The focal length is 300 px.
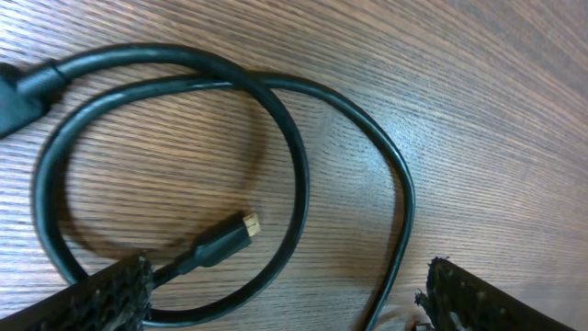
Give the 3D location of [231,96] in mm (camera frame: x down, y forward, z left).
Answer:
(-25, 105, 22)

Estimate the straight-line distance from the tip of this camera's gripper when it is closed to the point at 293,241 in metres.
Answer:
0.037

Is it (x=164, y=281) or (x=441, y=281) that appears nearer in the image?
(x=441, y=281)

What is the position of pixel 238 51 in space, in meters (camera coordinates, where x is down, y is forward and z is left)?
(-0.039, 0.101, 0.019)

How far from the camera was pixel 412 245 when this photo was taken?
0.180 meters

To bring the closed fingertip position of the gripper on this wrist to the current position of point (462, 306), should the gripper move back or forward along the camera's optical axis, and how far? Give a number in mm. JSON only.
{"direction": "back", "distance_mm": 17}

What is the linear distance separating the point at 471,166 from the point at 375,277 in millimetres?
87

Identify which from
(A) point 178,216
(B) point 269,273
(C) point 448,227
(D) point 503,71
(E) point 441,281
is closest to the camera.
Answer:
(E) point 441,281

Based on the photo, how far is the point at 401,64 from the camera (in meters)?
0.130

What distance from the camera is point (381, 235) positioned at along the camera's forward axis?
16.4 cm

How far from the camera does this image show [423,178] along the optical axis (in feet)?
0.531

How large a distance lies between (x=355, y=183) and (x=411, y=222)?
0.049 metres

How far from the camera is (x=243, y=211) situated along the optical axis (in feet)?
0.404

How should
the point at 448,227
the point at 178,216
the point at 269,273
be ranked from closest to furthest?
the point at 178,216
the point at 269,273
the point at 448,227

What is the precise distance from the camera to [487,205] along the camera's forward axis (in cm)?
19.9

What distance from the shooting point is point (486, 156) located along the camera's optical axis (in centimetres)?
17.9

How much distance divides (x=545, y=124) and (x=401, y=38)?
14.1 centimetres

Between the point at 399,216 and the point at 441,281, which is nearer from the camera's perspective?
the point at 441,281

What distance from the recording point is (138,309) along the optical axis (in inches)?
3.46

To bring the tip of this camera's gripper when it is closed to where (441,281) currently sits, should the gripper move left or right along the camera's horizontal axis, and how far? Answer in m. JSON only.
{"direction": "right", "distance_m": 0.045}

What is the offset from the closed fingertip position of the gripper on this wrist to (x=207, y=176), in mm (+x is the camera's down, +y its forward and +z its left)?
(-30, 16, 32)

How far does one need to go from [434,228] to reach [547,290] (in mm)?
227

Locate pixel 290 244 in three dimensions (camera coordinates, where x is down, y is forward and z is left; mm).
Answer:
(34, 132, 2)

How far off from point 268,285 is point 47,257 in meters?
0.087

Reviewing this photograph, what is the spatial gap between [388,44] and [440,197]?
97mm

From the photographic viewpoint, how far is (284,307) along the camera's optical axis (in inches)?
6.02

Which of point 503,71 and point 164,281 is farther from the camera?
point 503,71
